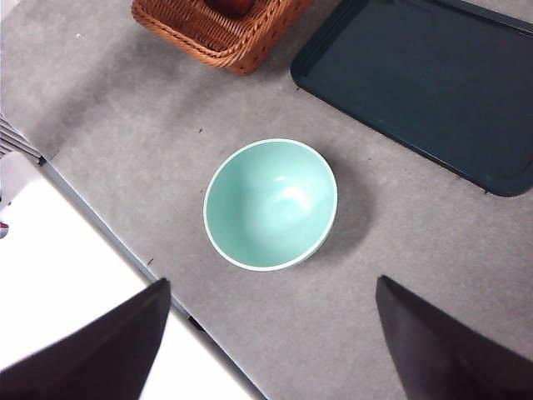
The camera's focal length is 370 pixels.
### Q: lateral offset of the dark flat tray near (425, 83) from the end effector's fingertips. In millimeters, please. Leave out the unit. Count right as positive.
149

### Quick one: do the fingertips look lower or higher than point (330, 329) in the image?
higher

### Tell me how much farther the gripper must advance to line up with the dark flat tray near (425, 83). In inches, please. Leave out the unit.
11.1

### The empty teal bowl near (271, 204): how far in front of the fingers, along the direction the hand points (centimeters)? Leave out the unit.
24.9

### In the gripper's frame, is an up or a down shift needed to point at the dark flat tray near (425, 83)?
up

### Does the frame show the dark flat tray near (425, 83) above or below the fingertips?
above

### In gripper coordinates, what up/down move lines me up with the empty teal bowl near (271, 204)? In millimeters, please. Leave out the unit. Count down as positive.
71

